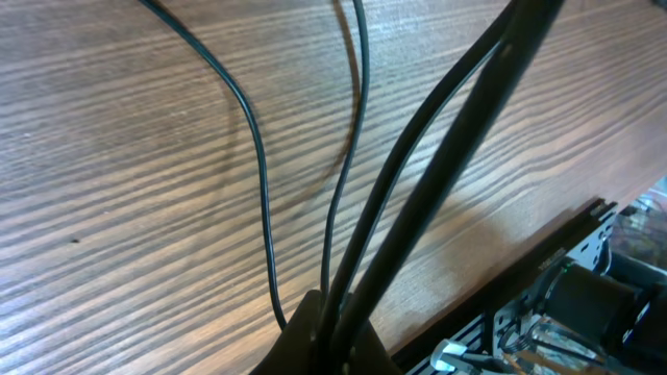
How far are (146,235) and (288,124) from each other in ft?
0.28

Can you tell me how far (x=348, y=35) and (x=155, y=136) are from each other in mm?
105

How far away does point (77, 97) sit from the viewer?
12.4 centimetres

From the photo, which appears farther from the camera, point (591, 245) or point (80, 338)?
point (591, 245)

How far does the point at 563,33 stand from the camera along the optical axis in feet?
0.88

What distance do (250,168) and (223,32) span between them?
2.43 inches

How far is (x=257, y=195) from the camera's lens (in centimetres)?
17.4

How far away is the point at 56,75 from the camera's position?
11.9 centimetres

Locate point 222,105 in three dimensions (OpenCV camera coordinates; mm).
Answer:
(-50, -37, 152)

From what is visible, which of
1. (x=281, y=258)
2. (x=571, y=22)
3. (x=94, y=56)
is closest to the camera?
(x=94, y=56)

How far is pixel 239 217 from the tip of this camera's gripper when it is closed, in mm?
93

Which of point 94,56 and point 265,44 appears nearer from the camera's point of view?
point 94,56

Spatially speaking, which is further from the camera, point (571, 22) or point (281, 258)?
point (571, 22)

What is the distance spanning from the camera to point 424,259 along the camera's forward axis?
0.875 ft

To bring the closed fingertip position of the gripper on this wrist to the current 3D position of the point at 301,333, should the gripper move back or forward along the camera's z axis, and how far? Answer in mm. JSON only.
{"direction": "back", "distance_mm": 28}

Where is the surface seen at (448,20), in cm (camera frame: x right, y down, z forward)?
(6.9, -10.2, 20.4)

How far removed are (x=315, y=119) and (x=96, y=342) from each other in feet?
0.49

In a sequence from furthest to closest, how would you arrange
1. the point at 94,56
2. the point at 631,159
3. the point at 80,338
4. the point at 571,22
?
the point at 631,159 → the point at 571,22 → the point at 80,338 → the point at 94,56

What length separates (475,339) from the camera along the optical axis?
1.044 feet

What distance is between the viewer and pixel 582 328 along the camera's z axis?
0.31m

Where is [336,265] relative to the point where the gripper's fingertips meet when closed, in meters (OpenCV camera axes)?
(0.002, 0.016, 0.124)

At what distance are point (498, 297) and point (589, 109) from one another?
205mm

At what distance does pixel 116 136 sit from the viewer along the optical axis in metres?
0.13

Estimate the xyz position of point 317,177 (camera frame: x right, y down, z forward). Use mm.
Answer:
(-10, -6, 190)

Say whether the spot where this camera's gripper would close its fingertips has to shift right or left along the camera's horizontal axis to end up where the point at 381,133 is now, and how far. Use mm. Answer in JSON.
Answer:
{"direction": "right", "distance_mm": 30}

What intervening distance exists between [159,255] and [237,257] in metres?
0.04

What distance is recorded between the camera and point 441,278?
0.942 ft
